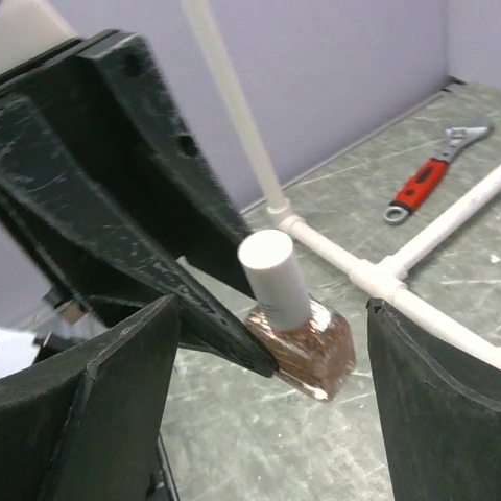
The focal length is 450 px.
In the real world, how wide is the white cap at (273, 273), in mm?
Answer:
roughly 16 mm
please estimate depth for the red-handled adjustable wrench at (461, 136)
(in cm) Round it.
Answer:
The red-handled adjustable wrench at (461, 136) sits about 68 cm away.
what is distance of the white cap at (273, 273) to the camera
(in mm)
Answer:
127 mm, roughly.
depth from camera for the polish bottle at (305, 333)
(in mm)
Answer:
146 mm or so.
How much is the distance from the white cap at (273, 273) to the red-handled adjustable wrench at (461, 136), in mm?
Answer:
It's about 644 mm.
